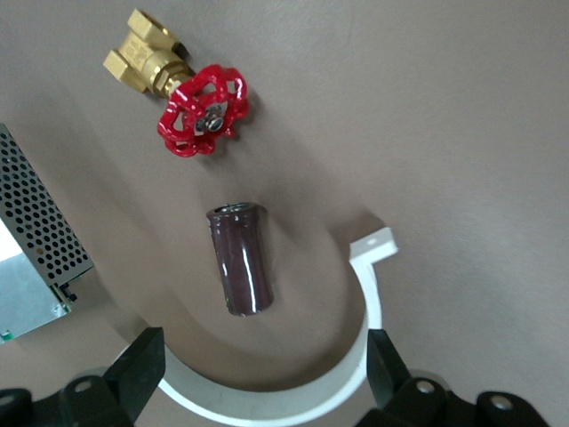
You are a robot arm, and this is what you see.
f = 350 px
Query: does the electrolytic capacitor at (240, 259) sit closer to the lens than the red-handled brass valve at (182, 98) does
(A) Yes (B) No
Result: B
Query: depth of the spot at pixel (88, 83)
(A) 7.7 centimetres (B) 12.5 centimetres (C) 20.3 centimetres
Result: C
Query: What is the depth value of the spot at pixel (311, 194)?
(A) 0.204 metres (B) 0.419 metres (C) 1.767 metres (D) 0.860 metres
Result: A
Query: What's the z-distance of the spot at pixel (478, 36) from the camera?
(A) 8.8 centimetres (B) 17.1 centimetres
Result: B
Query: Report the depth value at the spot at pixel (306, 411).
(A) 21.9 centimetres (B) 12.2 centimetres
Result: A
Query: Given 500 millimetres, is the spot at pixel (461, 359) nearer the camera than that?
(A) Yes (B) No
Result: A
